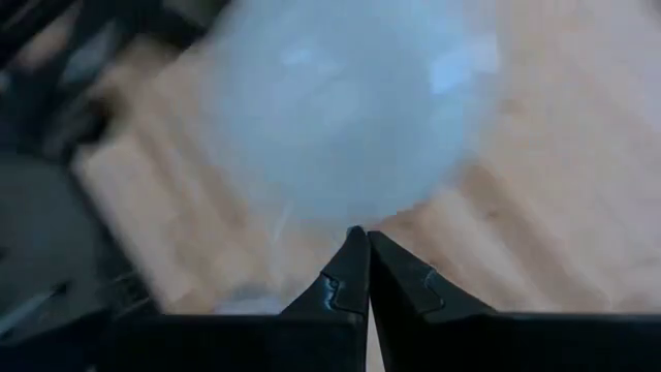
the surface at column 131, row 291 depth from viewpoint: 420 mm
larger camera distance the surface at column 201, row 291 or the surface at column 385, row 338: the surface at column 201, row 291
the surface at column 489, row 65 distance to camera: 393 mm
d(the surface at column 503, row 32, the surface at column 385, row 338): 423 mm
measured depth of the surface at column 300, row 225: 422 mm
